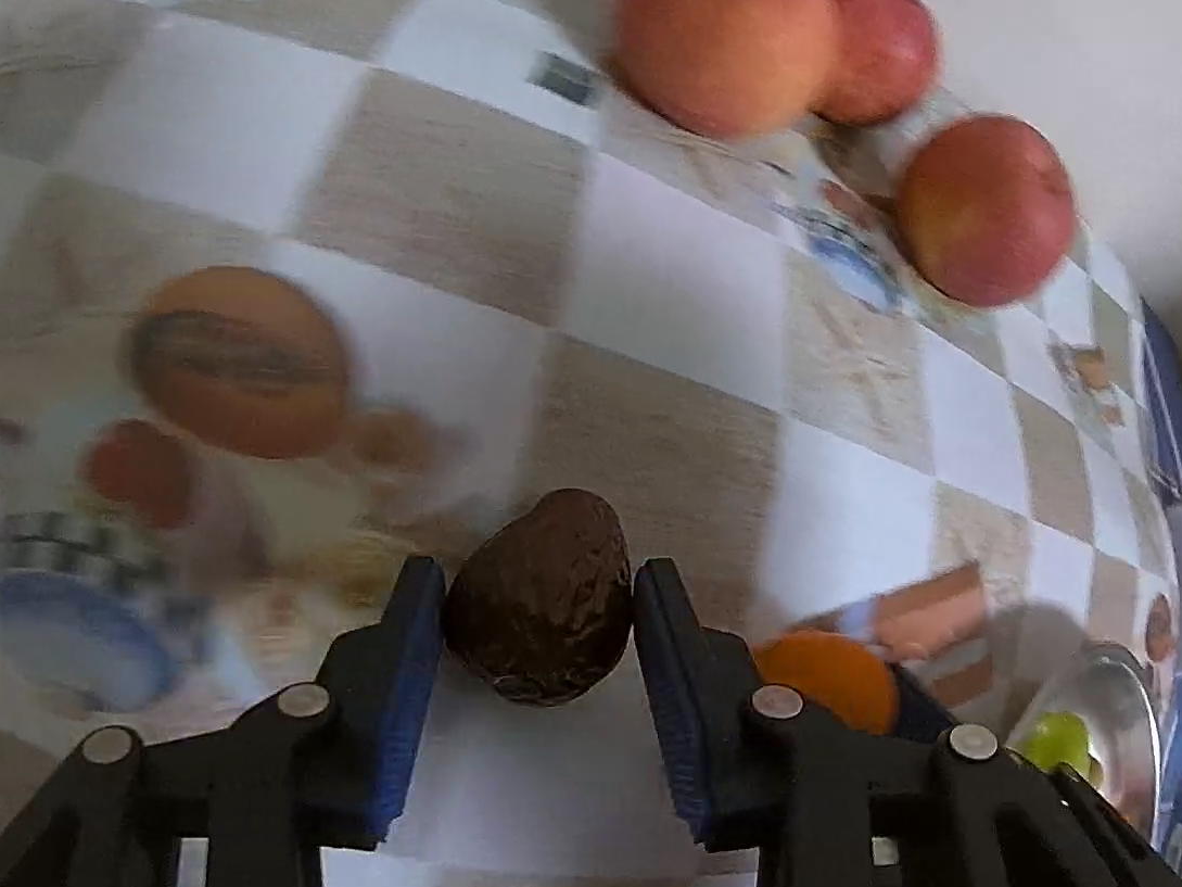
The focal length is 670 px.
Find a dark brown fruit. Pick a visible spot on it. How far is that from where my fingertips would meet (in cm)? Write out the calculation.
Where the fingertips would meet: pixel (529, 572), depth ~ 13.1 cm
Dark brown fruit: pixel (541, 608), depth ~ 11.2 cm
Ahead = object depth - fingertip depth = 11.2 - 13.1 = -1.9 cm
Right of the fingertips ~ 0.2 cm
Down from the fingertips ~ 0.1 cm
Total distance = sqrt(ahead**2 + right**2 + down**2) = sqrt((-1.9)**2 + 0.2**2 + 0.1**2) = 1.9 cm
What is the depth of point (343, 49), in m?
0.166
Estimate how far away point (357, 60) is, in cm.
16.6
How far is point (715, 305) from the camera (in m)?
0.178
